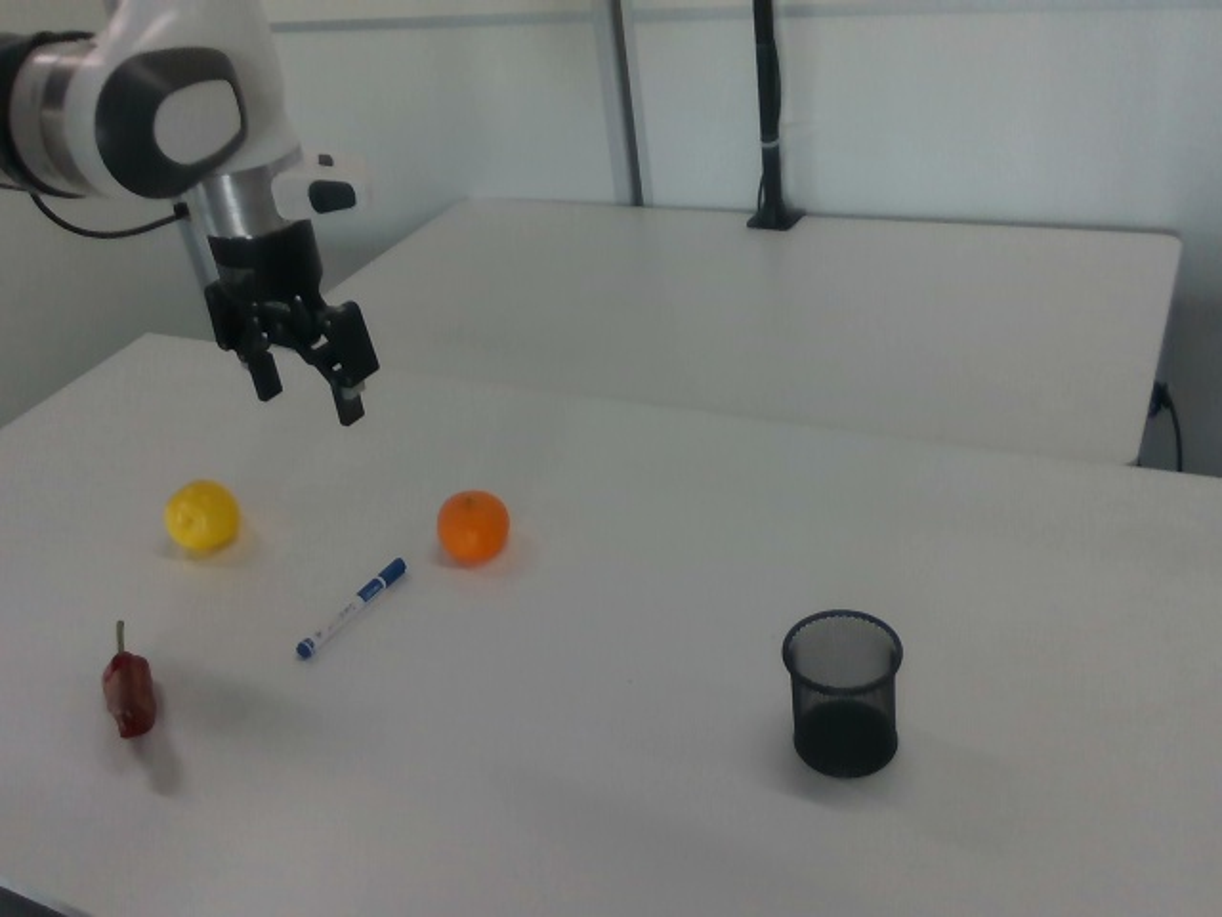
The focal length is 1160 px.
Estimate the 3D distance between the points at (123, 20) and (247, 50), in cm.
7.9
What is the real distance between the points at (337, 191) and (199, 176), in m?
0.108
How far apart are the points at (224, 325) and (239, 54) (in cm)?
24.5
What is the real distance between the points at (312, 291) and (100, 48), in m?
0.226
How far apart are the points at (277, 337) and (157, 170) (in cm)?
21.2
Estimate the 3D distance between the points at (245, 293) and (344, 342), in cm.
7.9
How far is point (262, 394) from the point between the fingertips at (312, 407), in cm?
4.6
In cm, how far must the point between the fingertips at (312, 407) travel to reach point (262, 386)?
4.7
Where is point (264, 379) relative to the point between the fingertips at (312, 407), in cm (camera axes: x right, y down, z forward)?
-4.1, -2.4, 0.7
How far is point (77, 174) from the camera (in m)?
0.714
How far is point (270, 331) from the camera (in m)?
0.905
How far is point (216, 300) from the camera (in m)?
0.920
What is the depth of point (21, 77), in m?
0.705
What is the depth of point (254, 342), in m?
0.917
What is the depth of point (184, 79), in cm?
70.6
